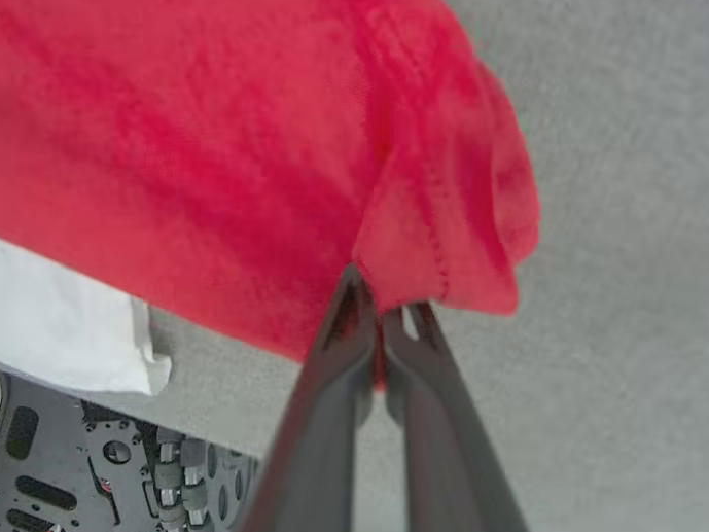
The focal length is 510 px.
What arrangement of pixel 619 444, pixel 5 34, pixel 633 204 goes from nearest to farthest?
pixel 5 34 → pixel 633 204 → pixel 619 444

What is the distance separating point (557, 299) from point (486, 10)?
0.337 feet

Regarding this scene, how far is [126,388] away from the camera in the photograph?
0.650 feet

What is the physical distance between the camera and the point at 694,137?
16.4 cm

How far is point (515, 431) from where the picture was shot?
203 mm

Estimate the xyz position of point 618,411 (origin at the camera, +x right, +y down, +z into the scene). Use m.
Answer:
(0.108, 0.059, 0.201)

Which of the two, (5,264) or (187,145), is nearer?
(187,145)

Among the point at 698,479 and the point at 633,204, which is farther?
the point at 698,479

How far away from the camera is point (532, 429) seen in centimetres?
20.3

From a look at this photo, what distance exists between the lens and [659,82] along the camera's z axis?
6.22 inches

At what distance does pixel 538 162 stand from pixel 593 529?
0.18 meters

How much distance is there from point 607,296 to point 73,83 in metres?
0.19

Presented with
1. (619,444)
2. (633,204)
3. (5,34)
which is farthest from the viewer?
(619,444)

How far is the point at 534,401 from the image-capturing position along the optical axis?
0.649 ft

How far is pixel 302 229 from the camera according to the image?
150mm

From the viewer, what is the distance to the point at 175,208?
0.518ft

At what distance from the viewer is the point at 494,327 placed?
0.18m

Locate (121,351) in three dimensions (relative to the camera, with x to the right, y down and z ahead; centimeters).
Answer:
(-8.7, 3.2, 19.1)

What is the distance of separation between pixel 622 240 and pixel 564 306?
31 mm

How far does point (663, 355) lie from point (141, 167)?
0.20 meters

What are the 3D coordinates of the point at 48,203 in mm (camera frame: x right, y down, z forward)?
(-99, -20, 163)

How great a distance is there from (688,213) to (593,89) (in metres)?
0.06

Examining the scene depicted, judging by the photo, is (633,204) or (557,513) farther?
(557,513)
